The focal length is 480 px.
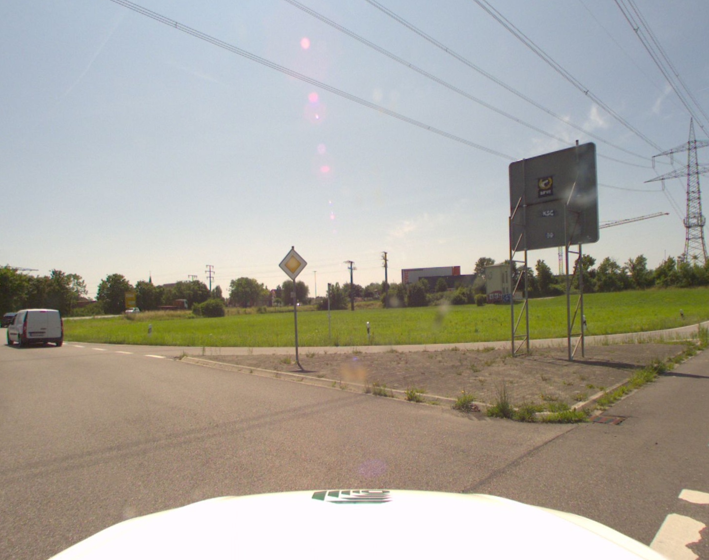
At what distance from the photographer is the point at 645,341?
52.1 feet

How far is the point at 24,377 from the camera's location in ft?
37.6

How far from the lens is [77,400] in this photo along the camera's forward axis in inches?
324

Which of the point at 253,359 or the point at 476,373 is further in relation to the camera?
the point at 253,359

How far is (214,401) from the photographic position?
807 centimetres

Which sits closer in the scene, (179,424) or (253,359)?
(179,424)

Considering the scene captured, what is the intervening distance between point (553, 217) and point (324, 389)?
813cm

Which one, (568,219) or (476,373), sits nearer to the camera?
(476,373)

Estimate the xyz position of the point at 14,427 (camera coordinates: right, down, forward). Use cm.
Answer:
(-467, 199, 632)

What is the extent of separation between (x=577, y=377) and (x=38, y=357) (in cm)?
1747

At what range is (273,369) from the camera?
1146 centimetres

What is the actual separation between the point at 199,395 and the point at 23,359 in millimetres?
11204

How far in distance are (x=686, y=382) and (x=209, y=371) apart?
10.2 m

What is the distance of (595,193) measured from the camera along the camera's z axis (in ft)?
40.6

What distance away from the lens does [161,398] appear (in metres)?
8.36

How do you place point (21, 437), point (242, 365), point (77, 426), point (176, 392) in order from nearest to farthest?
1. point (21, 437)
2. point (77, 426)
3. point (176, 392)
4. point (242, 365)

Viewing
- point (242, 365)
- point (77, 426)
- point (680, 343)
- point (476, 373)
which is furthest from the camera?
point (680, 343)

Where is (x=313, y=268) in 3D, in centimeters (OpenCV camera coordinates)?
(-110, -28, 1254)

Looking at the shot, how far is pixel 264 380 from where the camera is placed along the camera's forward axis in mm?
10123

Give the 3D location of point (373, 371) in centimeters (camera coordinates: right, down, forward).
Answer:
(41, 201, 1043)

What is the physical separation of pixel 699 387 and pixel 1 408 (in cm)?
1171

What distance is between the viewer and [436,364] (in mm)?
11277

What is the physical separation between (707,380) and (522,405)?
15.6 ft
